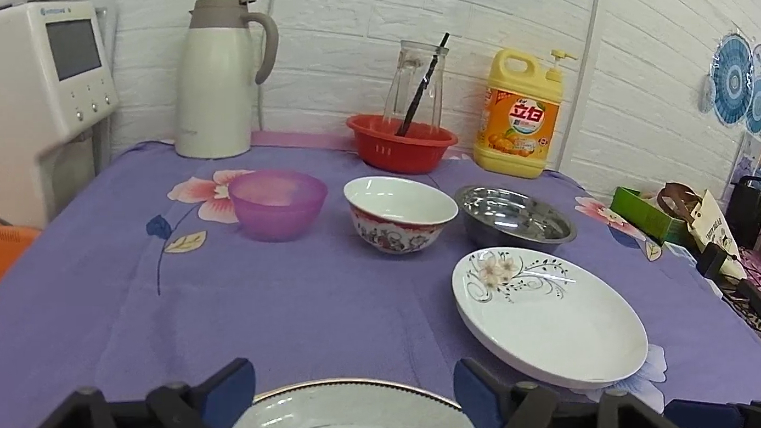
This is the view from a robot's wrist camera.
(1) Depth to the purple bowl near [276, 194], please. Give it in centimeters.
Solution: It's 42.8 centimeters away.
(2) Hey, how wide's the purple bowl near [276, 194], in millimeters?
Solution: Best guess: 83 millimeters.
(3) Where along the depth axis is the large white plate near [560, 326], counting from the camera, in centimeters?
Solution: The large white plate near [560, 326] sits about 32.6 centimeters away.
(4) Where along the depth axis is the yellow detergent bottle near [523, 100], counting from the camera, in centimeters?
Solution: Looks like 64.6 centimeters.
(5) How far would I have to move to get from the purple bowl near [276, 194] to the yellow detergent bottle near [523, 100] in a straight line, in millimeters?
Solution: That's roughly 480 millimeters.
